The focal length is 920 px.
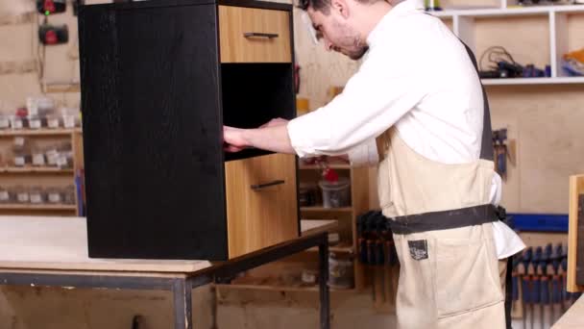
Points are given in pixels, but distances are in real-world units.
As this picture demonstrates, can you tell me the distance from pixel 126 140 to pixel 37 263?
0.50 m

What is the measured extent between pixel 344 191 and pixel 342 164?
16 centimetres

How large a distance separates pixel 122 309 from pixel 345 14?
400cm

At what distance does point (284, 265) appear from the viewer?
579cm

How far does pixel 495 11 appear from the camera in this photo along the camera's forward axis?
4668 millimetres

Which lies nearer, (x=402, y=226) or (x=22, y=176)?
(x=402, y=226)

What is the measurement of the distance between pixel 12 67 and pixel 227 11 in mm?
4163

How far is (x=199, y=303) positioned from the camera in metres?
5.93

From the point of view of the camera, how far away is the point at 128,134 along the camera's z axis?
8.67 feet

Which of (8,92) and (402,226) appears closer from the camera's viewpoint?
(402,226)

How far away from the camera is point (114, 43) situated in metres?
2.64

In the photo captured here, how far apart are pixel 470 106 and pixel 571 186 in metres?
0.52

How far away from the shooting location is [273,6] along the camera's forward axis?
9.38ft

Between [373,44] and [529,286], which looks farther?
[529,286]

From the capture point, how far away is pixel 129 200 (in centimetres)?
266

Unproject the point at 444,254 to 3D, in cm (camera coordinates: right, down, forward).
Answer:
(41, 24, 245)

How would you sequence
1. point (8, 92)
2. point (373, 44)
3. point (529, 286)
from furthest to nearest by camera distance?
point (8, 92), point (529, 286), point (373, 44)

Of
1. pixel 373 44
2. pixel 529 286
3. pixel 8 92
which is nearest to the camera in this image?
pixel 373 44

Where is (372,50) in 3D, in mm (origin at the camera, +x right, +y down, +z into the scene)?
(213, -302, 2428)

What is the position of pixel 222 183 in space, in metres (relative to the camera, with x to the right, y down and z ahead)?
(-0.19, 0.05, 2.55)

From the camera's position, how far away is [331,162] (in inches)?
209

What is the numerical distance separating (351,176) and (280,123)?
246 cm

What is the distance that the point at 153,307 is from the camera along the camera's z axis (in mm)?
5969
